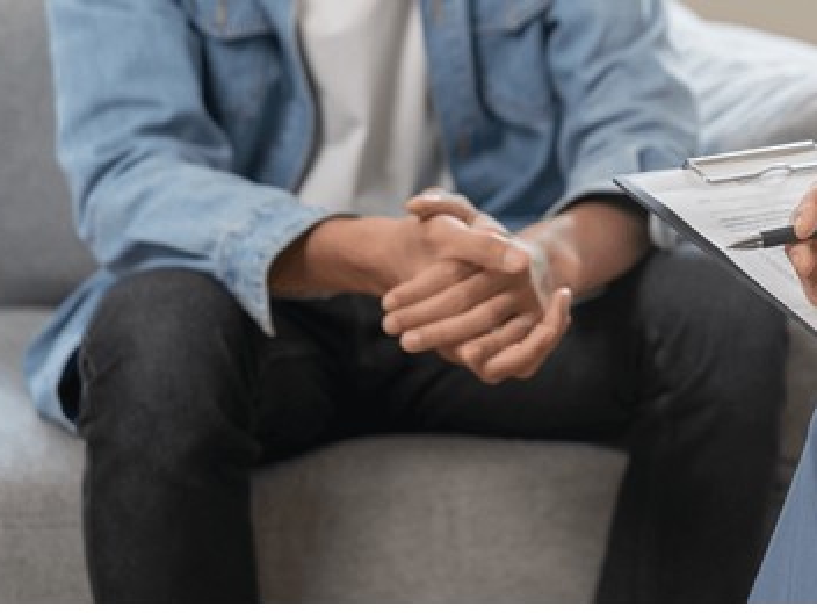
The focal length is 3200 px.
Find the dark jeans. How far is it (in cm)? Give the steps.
Position in the image: (356, 381)
Endpoints: (84, 430), (774, 416)
Size in pixels = √((774 - 84)² + (430 - 416)²) = 690 px
True size ≈ 45.2 cm
Distance = focal length · true size / size in pixels = 3200 · 45.2 / 690 = 209.6 cm
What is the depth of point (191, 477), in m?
1.985
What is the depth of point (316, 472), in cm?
209.8
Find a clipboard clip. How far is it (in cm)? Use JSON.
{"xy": [762, 161], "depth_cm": 173.4}
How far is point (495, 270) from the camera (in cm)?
198.9
